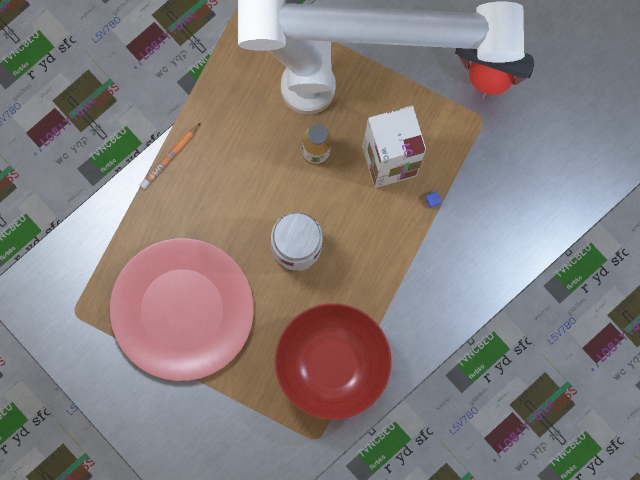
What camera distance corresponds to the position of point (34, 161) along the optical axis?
4.137 metres

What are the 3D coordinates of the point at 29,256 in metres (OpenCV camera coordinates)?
(-0.463, 0.026, 3.445)

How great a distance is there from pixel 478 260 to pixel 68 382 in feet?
2.232

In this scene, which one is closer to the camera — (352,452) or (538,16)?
(538,16)

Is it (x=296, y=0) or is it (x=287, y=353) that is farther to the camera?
(x=296, y=0)

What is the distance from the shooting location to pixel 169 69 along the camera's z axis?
4.171 metres

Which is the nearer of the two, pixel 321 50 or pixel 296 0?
pixel 321 50

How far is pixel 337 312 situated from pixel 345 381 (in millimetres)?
112

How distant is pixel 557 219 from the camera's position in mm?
3472

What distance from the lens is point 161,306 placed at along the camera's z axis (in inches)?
135.14

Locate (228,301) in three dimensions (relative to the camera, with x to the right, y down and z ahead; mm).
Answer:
(-145, 98, 3432)

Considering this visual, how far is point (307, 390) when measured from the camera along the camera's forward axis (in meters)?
3.408

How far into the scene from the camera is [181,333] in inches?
134.89

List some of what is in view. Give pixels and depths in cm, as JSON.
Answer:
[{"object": "marker", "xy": [168, 157], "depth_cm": 346.3}, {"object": "bottle", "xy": [316, 145], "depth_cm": 336.1}]

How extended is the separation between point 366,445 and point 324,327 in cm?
69.3

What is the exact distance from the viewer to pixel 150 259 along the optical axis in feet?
11.273

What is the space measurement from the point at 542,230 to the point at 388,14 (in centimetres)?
56.5

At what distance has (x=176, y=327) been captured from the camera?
342.8 centimetres
